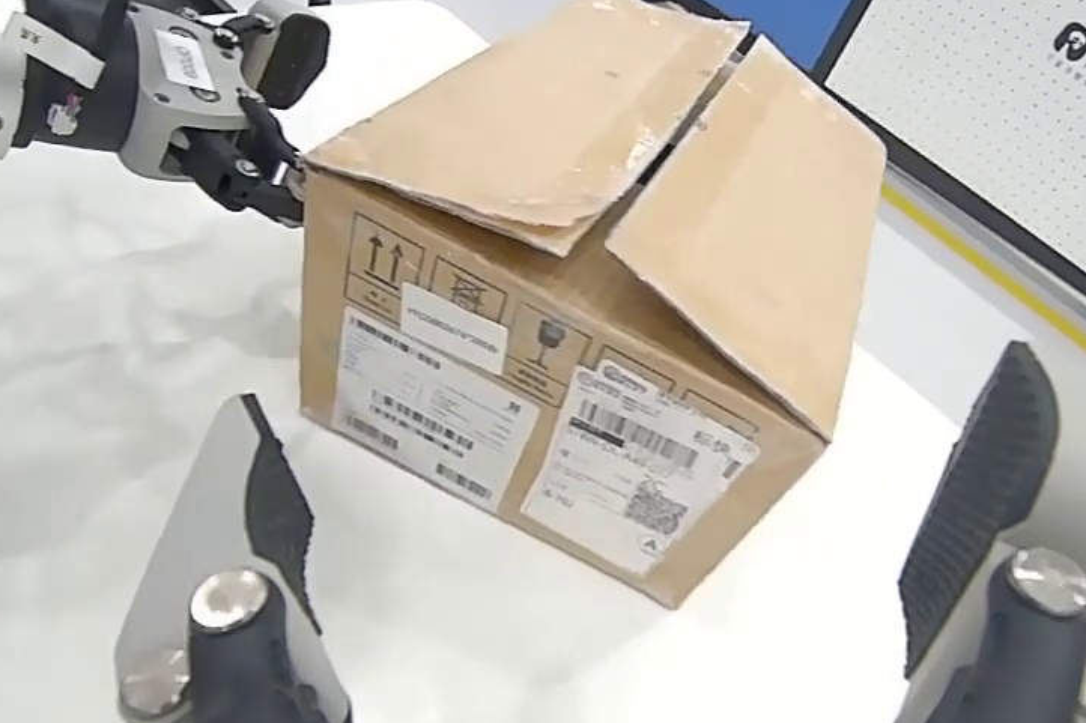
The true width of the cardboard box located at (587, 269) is 23.1 centimeters.
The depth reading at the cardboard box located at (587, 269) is 29.8 centimeters.
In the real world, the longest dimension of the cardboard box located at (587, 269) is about 32.4 centimeters.
